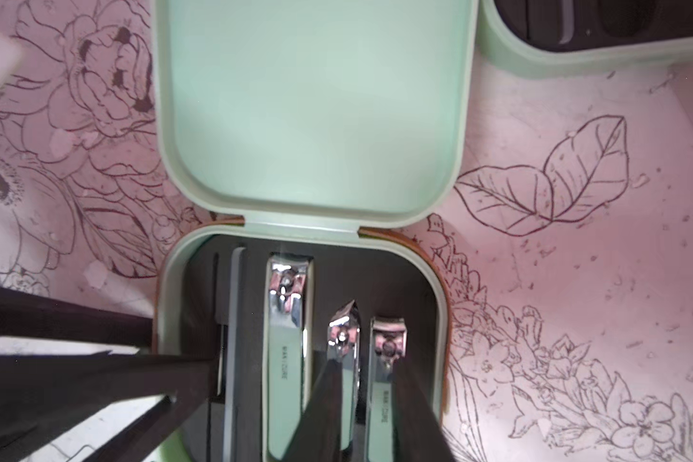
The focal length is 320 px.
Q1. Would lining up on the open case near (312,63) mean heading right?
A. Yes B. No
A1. B.

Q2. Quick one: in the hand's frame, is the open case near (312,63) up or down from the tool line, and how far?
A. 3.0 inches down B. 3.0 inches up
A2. B.

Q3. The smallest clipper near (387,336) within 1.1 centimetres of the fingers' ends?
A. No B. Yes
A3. A.

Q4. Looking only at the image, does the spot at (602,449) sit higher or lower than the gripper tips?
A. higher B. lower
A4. B.

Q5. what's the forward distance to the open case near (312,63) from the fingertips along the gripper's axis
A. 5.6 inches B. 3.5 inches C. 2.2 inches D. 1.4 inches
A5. C.

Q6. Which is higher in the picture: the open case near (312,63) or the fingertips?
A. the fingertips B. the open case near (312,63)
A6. B.

